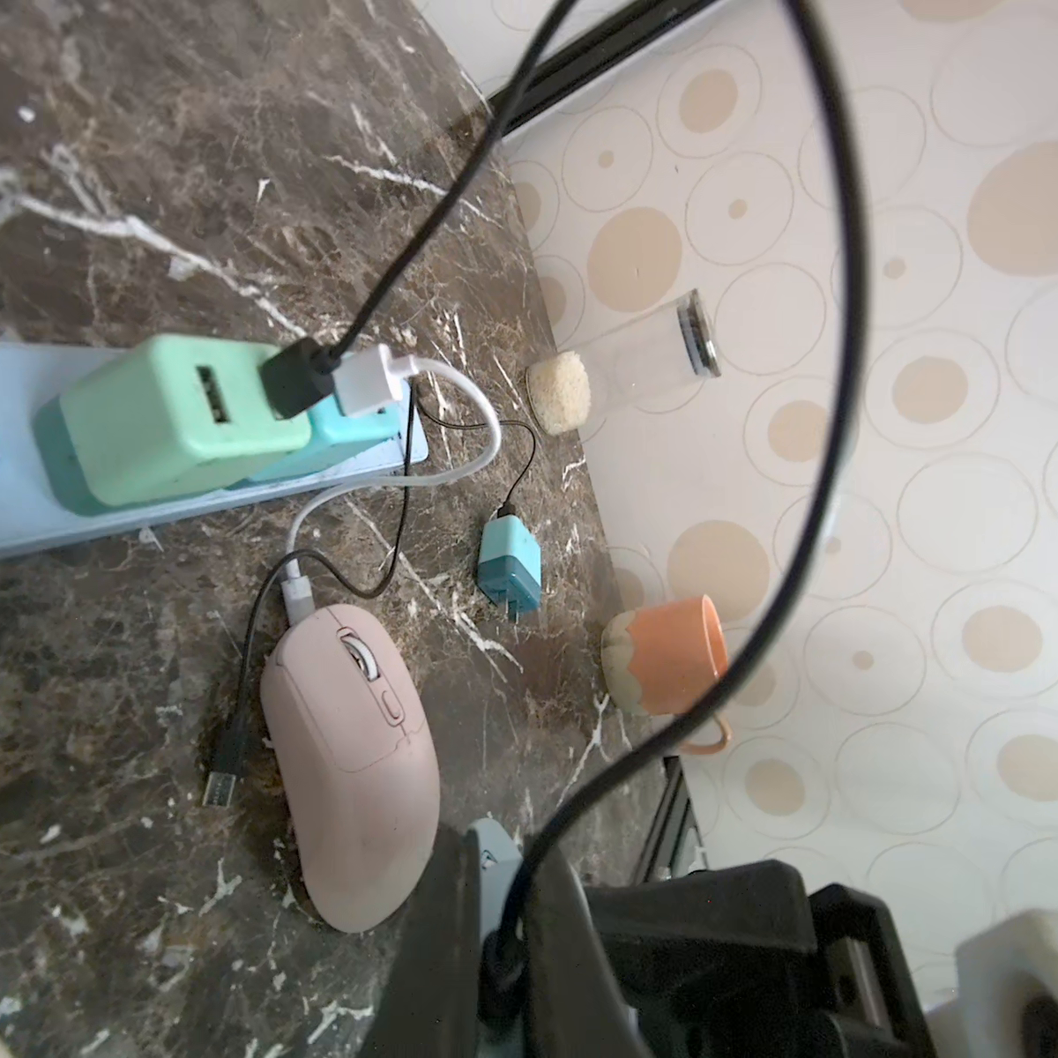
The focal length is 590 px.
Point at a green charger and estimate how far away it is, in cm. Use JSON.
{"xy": [163, 428], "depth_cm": 12.0}
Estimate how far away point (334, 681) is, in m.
0.205
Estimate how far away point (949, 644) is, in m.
0.562
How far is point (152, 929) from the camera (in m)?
0.160
